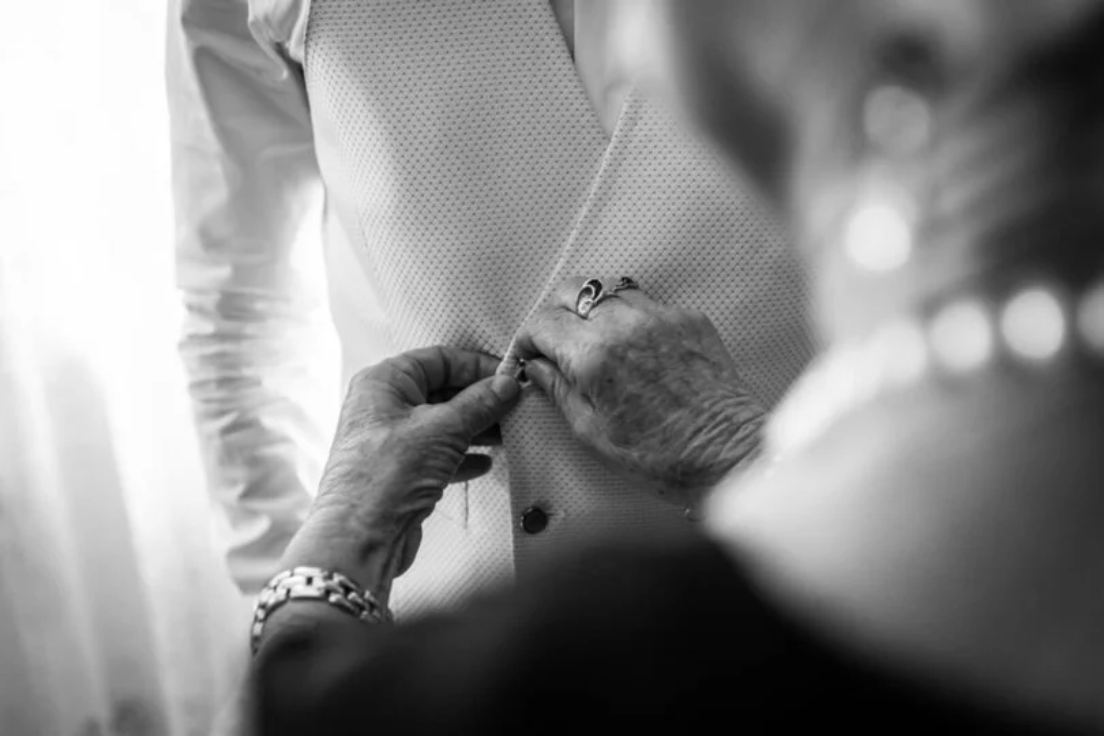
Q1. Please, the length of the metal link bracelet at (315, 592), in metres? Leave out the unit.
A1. 0.063

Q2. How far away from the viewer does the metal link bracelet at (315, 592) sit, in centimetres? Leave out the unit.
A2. 73.5

